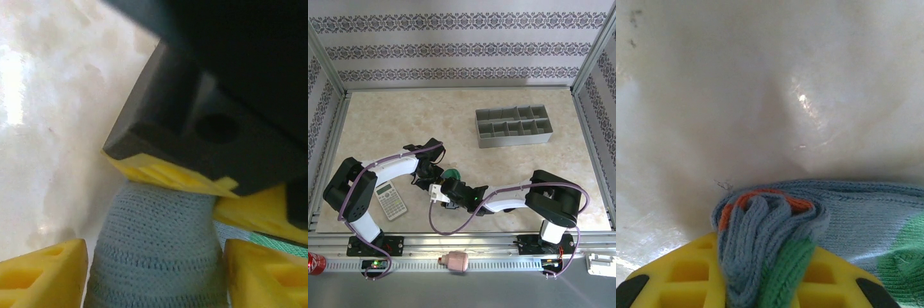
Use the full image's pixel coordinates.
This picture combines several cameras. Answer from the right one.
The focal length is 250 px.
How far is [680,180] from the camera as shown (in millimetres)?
86

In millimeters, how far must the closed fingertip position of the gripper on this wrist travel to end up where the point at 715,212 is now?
19

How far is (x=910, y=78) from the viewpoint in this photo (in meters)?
0.076

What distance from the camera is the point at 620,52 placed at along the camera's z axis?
58 mm

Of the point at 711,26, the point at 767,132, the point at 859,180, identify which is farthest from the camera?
the point at 859,180

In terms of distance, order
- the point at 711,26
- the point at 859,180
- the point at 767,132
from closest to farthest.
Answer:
1. the point at 711,26
2. the point at 767,132
3. the point at 859,180

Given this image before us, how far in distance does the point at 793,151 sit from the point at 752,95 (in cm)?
2.5

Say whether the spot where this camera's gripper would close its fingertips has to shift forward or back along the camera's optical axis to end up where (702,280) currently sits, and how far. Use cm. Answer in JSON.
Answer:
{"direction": "back", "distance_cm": 2.3}

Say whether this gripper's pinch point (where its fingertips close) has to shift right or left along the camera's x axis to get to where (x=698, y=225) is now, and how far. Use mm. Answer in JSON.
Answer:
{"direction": "left", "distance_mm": 23}

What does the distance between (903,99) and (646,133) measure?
3.11 inches

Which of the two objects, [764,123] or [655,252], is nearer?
[764,123]

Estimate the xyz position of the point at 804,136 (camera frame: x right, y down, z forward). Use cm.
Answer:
(1.1, -0.6, 8.3)

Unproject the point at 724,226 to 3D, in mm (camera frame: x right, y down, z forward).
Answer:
(-14, 23, 78)

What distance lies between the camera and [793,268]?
68 millimetres

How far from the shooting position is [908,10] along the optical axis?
0.064 metres

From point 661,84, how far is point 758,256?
53mm

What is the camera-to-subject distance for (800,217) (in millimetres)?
80

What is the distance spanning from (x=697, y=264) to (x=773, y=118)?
0.048m

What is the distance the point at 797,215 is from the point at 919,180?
0.058m

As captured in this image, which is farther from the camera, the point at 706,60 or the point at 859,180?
the point at 859,180

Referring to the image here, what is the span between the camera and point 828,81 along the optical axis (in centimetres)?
7.2

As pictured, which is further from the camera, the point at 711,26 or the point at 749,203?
the point at 749,203

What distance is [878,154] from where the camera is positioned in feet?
0.308

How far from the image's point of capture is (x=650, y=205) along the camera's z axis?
91 millimetres

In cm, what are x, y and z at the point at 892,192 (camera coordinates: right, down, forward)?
(4.6, 1.5, 9.8)

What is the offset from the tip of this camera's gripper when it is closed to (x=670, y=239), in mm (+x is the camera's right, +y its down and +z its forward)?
(-36, 2, 12)

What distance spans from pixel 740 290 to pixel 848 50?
6.9 cm
